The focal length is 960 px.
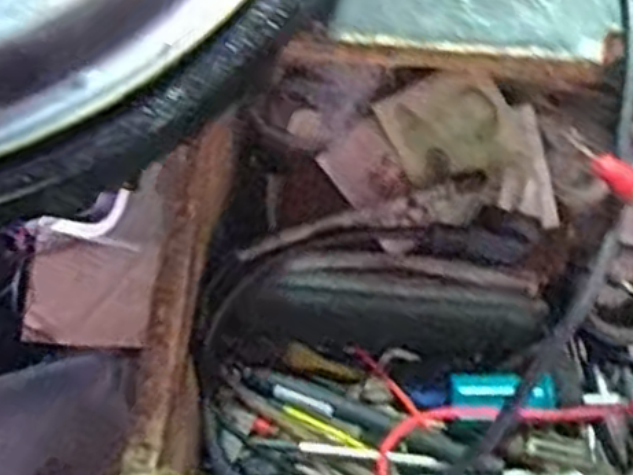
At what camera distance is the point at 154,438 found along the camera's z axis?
41.7 centimetres

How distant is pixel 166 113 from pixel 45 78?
0.039m

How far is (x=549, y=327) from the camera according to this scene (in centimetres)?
50.0

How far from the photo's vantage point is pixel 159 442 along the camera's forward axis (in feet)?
1.376

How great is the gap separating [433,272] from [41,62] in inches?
9.08

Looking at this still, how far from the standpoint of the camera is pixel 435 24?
1.209 ft

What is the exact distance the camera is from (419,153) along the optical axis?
48.5cm

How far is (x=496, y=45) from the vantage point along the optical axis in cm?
36.1

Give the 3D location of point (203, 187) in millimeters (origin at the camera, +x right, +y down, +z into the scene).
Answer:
(-52, -25, 454)

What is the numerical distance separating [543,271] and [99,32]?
29.0 cm

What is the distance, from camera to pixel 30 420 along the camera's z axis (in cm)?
105.3

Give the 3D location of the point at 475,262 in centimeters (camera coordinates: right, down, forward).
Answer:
(7.7, 1.1, 46.4)

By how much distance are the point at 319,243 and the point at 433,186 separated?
0.065 meters

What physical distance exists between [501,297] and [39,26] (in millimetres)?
263

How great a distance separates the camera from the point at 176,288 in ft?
1.434

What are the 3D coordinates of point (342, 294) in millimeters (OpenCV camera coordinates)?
(13, 26, 469)

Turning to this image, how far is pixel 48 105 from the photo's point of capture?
0.302 m
